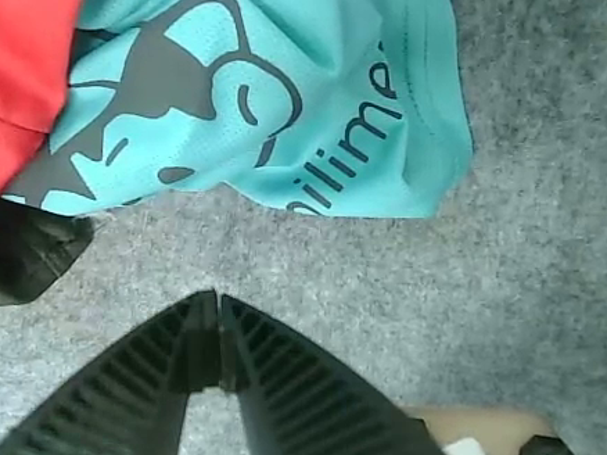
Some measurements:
1. I'm checking: the spot at <480, 190> further than 300 millimeters from the camera? True or false?
false
2. depth from camera for the spot at <190, 72>
[mm]
156 millimeters
3. Find the depth of the spot at <423, 228>. [mm]
223 millimeters
4. how far between the spot at <480, 190> and the spot at <423, 228>
[mm]
23 millimeters
5. For this image, determine the depth of the spot at <290, 90>. [mm]
160 millimeters
6. Which is at less depth: the spot at <513, 85> or the spot at <225, 333>?
the spot at <225, 333>
